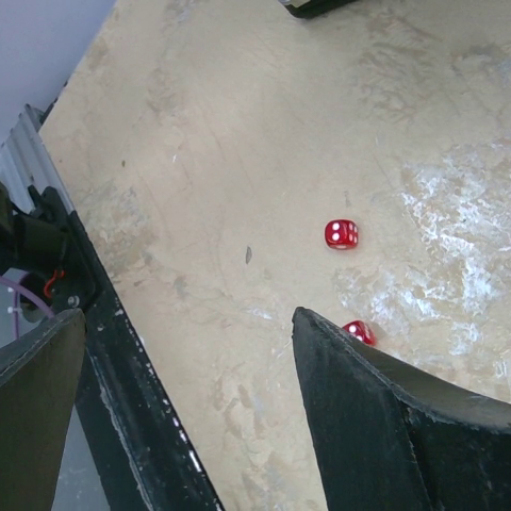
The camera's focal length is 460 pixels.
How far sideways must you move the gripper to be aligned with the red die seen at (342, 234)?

106 millimeters to the right

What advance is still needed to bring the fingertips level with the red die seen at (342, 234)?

around 146 millimeters

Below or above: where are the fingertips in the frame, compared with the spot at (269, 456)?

above

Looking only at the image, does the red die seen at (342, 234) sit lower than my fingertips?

no

